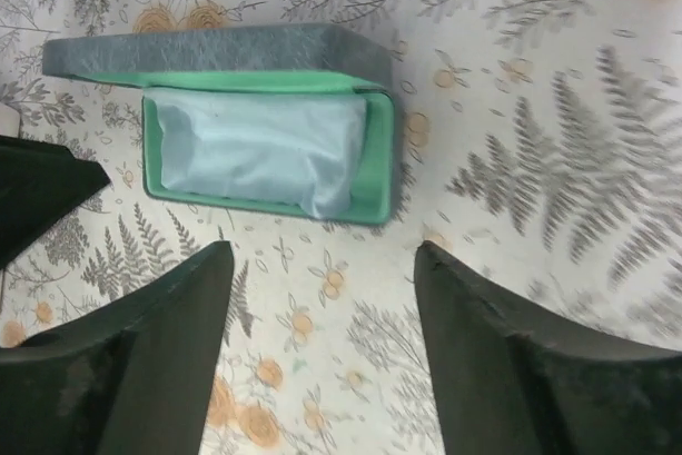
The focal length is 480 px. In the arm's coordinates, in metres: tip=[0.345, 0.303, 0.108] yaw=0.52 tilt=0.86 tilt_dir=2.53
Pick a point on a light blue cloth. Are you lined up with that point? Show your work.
Light blue cloth: pixel (255, 146)
Spot straight below the gripper: (416, 208)
Error right in the image ≈ -0.091 m
Error up in the image ≈ 0.030 m
Image right, in the arm's axes = (cos(yaw), sin(yaw)) = (cos(0.52), sin(0.52)) = (0.868, 0.497)
Image up, in the arm's axes = (-sin(yaw), cos(yaw)) = (-0.497, 0.868)
Move = error right × image right + error up × image up = -0.091 × (0.868, 0.497) + 0.030 × (-0.497, 0.868) = (-0.094, -0.019) m
Goal = tip + move = (0.345, 0.303) + (-0.094, -0.019) = (0.251, 0.284) m
Length of the move = √((-0.094)² + (-0.019)²) = 0.096 m
Lined up (within 0.02 m)? 0.096 ≥ 0.02, so no
